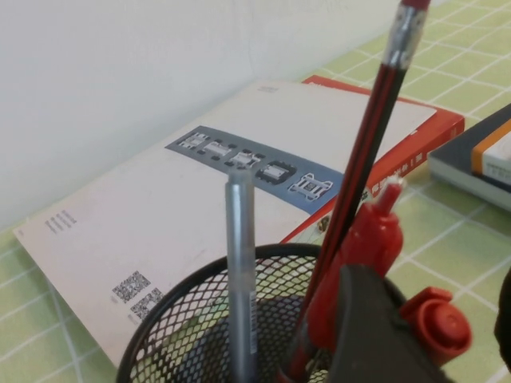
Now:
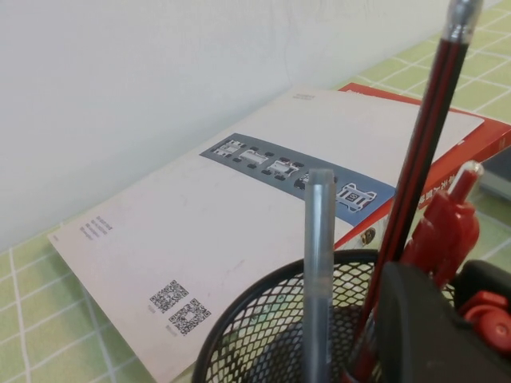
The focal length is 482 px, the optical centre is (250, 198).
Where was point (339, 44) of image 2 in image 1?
[303, 36]
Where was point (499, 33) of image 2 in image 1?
[457, 24]
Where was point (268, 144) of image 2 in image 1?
[232, 136]
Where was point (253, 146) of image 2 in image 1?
[217, 138]
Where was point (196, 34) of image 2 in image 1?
[159, 27]
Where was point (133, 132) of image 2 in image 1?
[98, 125]
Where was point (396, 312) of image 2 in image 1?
on the gripper
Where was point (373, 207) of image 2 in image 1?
[329, 196]
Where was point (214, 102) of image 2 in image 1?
[179, 95]
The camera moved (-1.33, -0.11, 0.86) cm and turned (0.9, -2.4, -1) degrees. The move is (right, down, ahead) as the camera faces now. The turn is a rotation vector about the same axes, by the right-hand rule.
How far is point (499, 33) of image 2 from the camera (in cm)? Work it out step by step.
Same point in image 1: (457, 24)
Lens distortion: small
Corrected for the turn = (457, 24) rotated by (-0.9, 2.4, 1) degrees = (483, 33)
Disparity in x = 483 - 499 = -16 px
Pixels from centre = 483 - 250 = 233 px
Depth = (focal length * move right - pixels from centre * move ahead) / disparity = (482 * (-1.33) - 233 * 0.86) / (-16) = (-641.06 - 200.38) / (-16) = -841.44 / (-16) = 52.6 cm
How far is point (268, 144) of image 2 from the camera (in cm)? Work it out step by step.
Same point in image 1: (232, 136)
Lens distortion: small
Corrected for the turn = (232, 136) rotated by (-0.9, 2.4, 1) degrees = (253, 144)
Disparity in x = 253 - 268 = -15 px
Pixels from centre = 253 - 250 = 3 px
Depth = (focal length * move right - pixels from centre * move ahead) / disparity = (482 * (-1.33) - 3 * 0.86) / (-15) = (-641.06 - 2.58) / (-15) = -643.64 / (-15) = 42.9 cm
